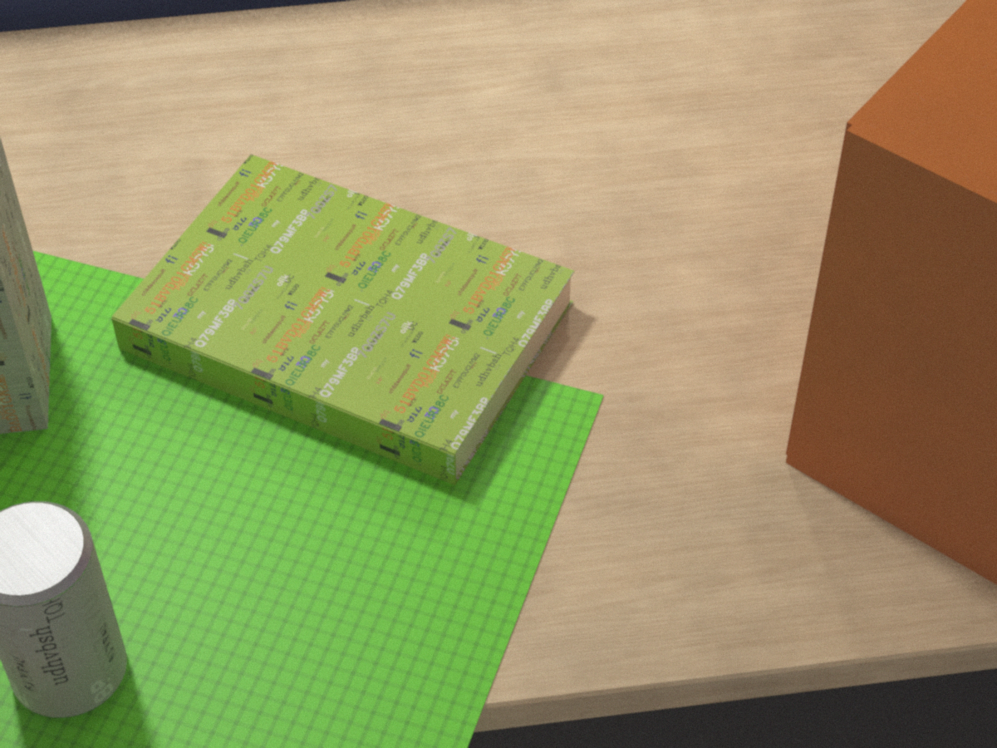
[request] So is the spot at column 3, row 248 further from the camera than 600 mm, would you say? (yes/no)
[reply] yes
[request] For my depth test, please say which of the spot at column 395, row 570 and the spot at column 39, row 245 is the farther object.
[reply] the spot at column 39, row 245
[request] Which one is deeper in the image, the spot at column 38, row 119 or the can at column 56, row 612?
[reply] the spot at column 38, row 119
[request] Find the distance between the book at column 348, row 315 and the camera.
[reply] 1192 mm
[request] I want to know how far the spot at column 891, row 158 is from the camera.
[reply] 933 mm
